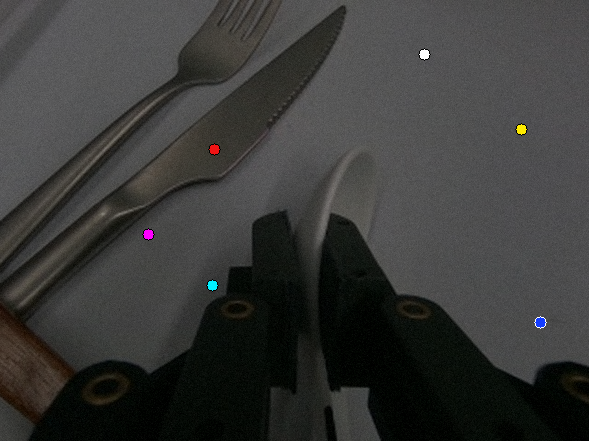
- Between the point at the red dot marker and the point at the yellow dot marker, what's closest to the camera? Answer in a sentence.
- Weighing the point at the red dot marker against the point at the yellow dot marker for camera distance, the nearer is the point at the red dot marker.
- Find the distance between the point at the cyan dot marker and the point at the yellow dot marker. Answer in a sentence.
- The point at the cyan dot marker and the point at the yellow dot marker sit about 13.0 cm from each other.
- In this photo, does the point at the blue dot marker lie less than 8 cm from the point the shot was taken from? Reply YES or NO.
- NO
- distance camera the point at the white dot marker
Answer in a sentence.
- Looking through the camera, the point at the white dot marker is about 16.7 cm away.
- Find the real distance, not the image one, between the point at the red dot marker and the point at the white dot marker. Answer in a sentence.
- The segment joining the point at the red dot marker and the point at the white dot marker has a length of 9.7 cm.
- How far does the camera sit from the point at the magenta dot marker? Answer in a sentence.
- From the viewpoint of this photo, the point at the magenta dot marker is 12.1 cm away.
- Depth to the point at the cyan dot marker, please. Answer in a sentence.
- The point at the cyan dot marker has a depth from the camera of 11.9 cm.
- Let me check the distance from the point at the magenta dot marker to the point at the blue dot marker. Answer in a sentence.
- The distance separating the point at the magenta dot marker and the point at the blue dot marker is roughly 12.5 cm.
